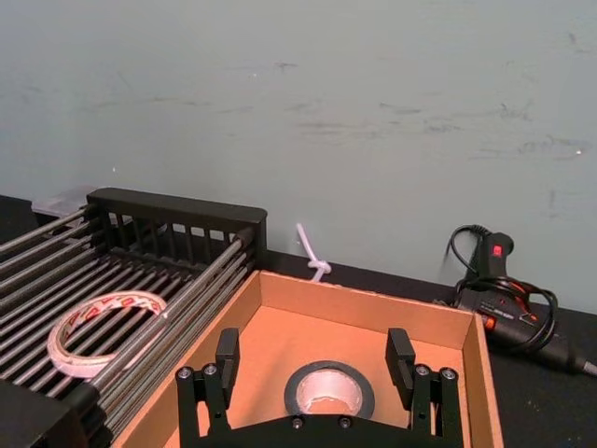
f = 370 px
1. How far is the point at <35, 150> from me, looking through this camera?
57.3cm.
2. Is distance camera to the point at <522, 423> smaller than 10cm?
Nope.
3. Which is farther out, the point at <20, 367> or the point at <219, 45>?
The point at <219, 45>.
